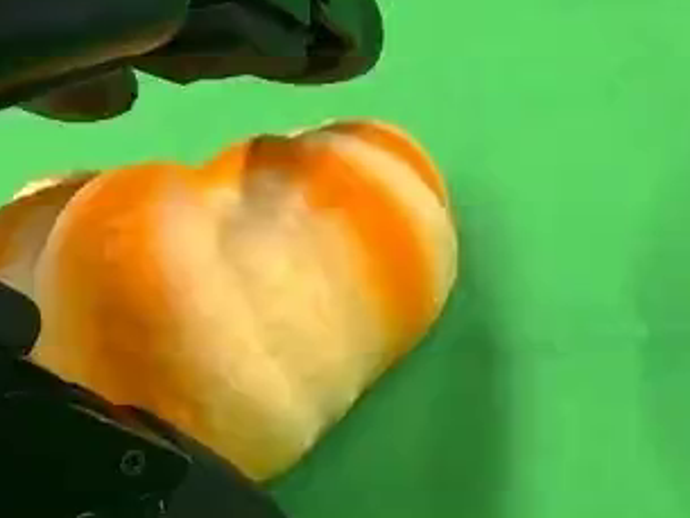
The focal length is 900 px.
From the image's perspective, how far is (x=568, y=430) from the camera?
15.6 cm

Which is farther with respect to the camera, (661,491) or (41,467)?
(661,491)

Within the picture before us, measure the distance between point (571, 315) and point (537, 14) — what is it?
0.132 m

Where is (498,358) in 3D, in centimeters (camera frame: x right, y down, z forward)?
(2.8, 1.9, 17.3)

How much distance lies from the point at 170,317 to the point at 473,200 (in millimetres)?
101

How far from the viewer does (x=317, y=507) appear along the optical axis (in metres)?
0.155

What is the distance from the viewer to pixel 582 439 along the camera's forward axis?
0.506ft

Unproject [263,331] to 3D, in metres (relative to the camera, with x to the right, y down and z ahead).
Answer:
(-0.013, 0.011, 0.141)

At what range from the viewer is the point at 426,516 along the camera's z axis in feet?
0.488

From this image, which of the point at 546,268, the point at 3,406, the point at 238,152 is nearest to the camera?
the point at 3,406

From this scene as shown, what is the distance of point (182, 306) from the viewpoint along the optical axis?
13.4cm

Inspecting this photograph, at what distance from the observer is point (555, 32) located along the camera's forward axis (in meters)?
0.267

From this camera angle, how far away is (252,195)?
15.1cm

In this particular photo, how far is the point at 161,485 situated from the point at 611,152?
0.151 metres

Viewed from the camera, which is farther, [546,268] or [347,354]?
[546,268]

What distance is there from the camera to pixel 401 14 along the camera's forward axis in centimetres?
30.4

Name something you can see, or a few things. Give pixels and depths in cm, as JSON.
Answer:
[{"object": "bread", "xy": [240, 288], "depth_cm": 14.1}]

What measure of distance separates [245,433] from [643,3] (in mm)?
191
